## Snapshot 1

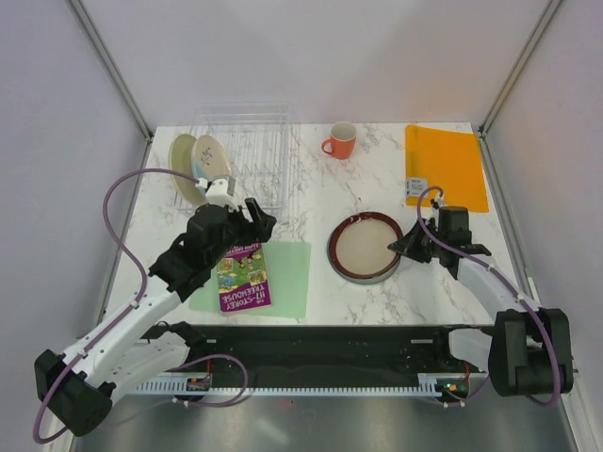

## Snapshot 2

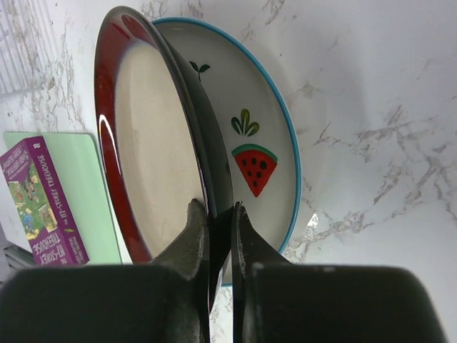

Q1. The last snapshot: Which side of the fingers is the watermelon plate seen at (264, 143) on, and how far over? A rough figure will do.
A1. 3 cm to the right.

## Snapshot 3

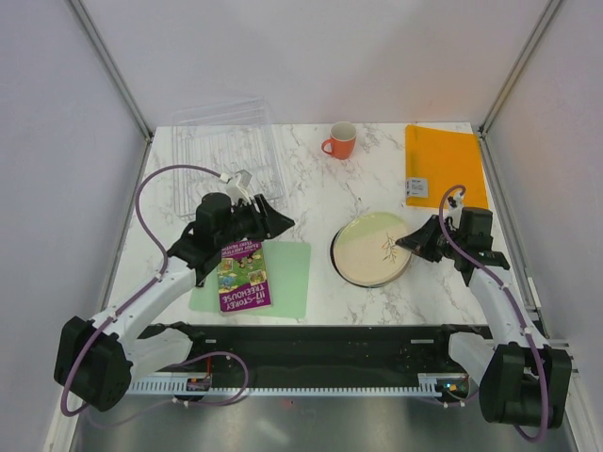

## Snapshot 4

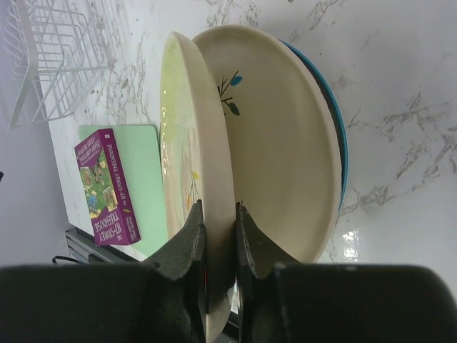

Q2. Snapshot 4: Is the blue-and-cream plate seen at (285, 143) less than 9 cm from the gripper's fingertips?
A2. yes

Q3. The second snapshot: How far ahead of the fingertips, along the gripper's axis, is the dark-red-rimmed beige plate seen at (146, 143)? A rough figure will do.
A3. 7 cm or so.

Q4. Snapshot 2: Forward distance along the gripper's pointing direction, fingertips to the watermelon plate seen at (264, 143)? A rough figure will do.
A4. About 5 cm.

